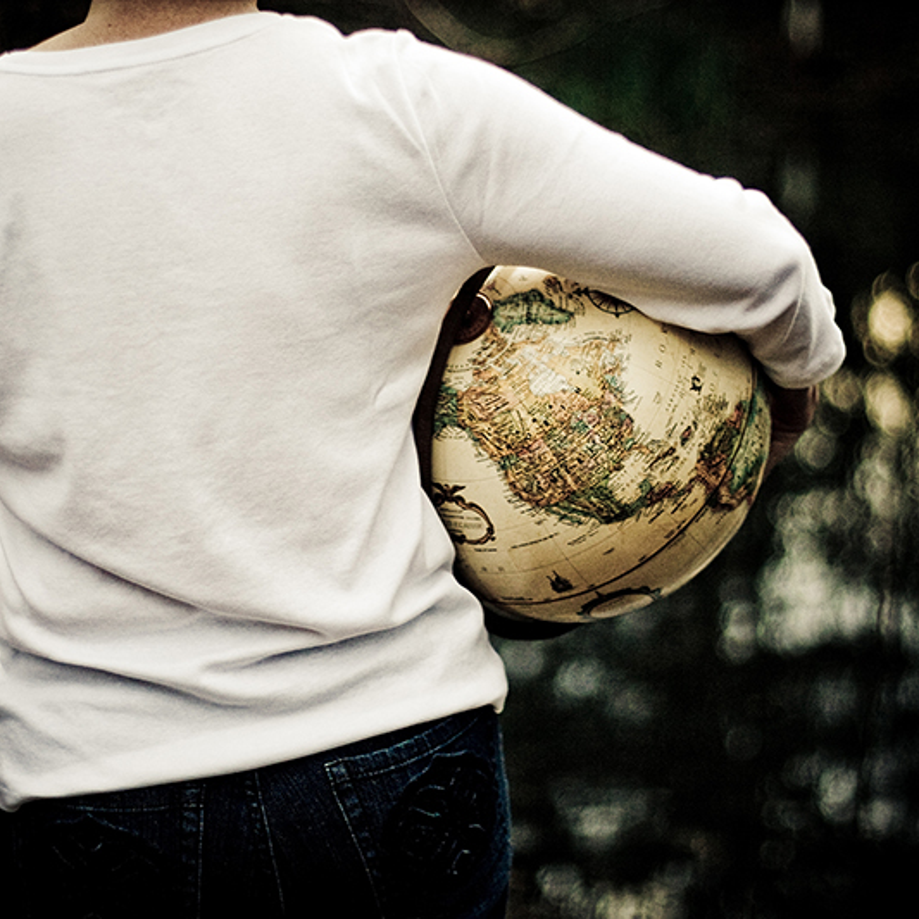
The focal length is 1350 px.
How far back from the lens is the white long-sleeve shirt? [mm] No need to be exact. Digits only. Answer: 812
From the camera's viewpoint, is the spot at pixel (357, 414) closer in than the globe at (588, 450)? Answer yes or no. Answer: yes
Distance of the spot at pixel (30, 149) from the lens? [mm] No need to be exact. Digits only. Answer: 800
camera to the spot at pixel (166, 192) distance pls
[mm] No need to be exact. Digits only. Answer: 801
